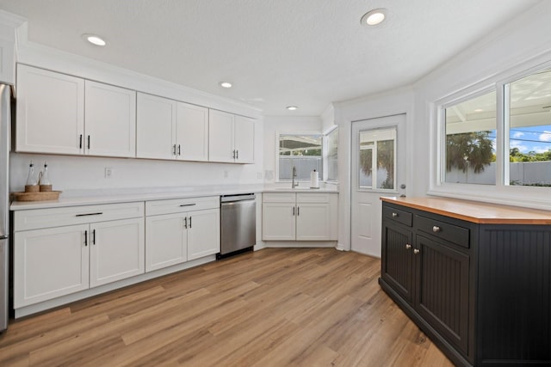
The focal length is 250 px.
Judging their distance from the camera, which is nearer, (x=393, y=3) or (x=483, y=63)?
(x=393, y=3)

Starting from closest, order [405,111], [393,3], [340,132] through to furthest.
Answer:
[393,3], [405,111], [340,132]

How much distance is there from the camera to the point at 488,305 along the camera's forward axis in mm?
1419

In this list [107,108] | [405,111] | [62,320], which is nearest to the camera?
[62,320]

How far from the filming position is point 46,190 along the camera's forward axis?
94.5 inches

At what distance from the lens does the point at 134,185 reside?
312 cm

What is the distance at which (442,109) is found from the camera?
2.85 meters

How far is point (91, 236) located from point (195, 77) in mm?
2026

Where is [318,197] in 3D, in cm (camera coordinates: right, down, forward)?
(70, 22, 404)

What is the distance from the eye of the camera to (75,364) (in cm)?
154

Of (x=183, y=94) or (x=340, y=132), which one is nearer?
(x=183, y=94)

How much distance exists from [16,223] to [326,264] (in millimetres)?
3123

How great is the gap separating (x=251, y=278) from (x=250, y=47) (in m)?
2.39

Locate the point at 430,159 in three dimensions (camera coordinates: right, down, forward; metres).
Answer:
(1.80, -0.28, 2.91)

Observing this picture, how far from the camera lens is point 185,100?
336 centimetres

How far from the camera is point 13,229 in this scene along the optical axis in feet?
6.42

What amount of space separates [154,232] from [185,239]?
40 centimetres

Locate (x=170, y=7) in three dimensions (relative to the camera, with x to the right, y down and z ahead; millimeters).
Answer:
(-725, -1224, 1740)

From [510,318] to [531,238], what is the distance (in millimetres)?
469

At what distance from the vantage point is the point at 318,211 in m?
4.04

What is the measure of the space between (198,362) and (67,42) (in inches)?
111

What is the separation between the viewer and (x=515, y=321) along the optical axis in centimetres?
142

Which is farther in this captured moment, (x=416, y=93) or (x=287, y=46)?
(x=416, y=93)
